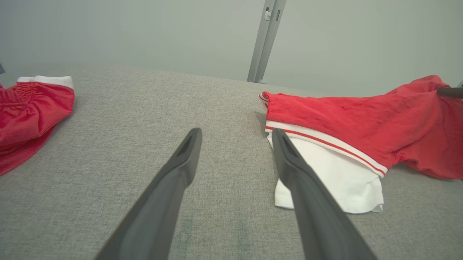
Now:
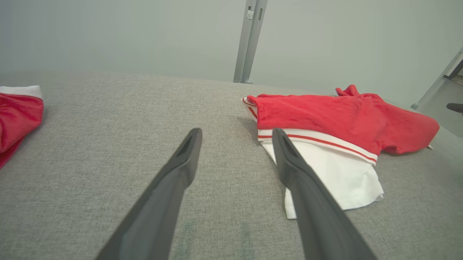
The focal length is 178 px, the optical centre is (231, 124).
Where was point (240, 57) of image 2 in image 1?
[255, 57]
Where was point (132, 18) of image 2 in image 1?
[153, 15]
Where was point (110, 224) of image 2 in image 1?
hidden
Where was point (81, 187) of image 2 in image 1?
[112, 173]
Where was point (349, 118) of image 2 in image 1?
[367, 122]
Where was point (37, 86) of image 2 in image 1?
[69, 77]
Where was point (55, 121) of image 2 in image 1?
[85, 110]
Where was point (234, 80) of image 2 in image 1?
[248, 80]
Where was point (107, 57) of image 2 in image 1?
[127, 53]
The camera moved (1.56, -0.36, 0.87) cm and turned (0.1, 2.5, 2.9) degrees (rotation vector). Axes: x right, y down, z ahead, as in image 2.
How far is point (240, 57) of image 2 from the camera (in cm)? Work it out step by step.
In image 1: (255, 57)
Lens distortion: small
Corrected for the turn = (255, 57) rotated by (-0.1, -2.5, -2.9) degrees = (244, 57)
Parallax in x = 244 - 240 = 4 px, too small to triangulate
Depth by eye ≈ 67.6 cm
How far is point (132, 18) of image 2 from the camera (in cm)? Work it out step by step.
In image 1: (153, 15)
Lens distortion: small
Corrected for the turn = (153, 15) rotated by (-0.1, -2.5, -2.9) degrees = (138, 17)
Parallax in x = 138 - 132 = 6 px, too small to triangulate
Depth by eye ≈ 55.1 cm
